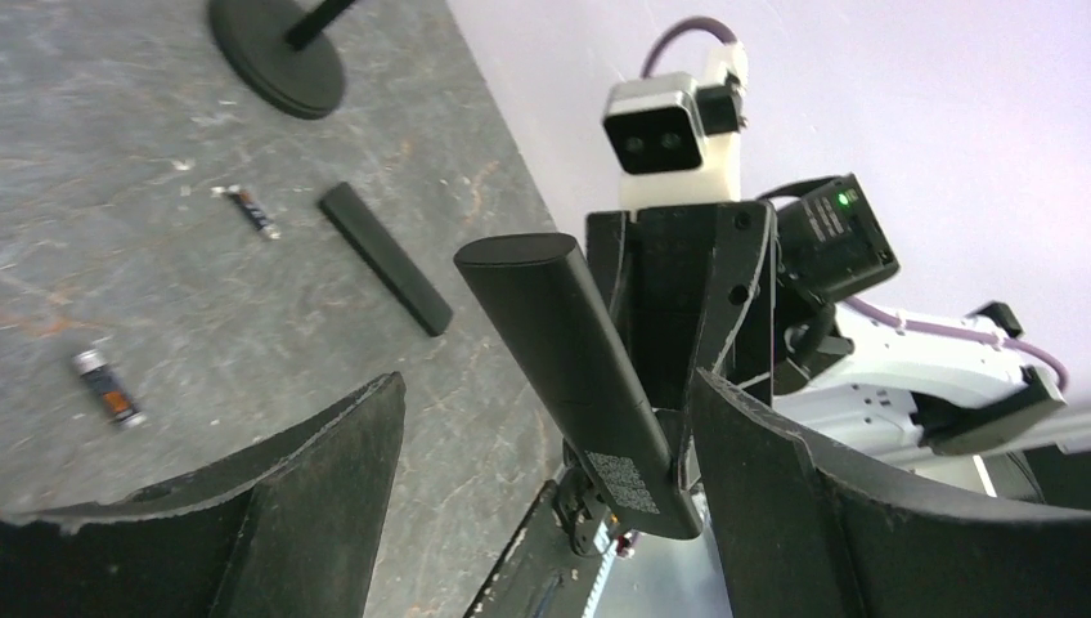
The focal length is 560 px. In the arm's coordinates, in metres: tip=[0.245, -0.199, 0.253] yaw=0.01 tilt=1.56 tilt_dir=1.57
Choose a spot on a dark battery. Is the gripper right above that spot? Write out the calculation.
Dark battery: pixel (89, 361)
Spot straight below the gripper: (132, 544)
Offset right in the picture ≈ -0.055 m
Offset up in the picture ≈ 0.074 m
Picture right, in the arm's axes = (cos(yaw), sin(yaw)) = (cos(0.01), sin(0.01)) = (1.000, 0.010)
Picture up, in the arm's axes = (-sin(yaw), cos(yaw)) = (-0.010, 1.000)
Move = offset right * picture right + offset up * picture up = -0.055 * (1.000, 0.010) + 0.074 * (-0.010, 1.000) = (-0.056, 0.073) m
New position = tip + move = (0.245, -0.199) + (-0.056, 0.073) = (0.189, -0.126) m
Distance to move = sqrt((-0.056)^2 + 0.073^2) = 0.092 m
Lined up (within 0.02 m)? 0.092 >= 0.02, so no
